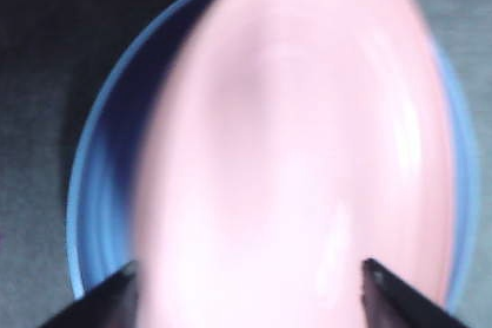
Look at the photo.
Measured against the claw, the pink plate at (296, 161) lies right.
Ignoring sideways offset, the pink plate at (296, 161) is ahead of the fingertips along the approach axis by 0.10 metres.
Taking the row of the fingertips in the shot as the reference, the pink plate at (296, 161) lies above it.
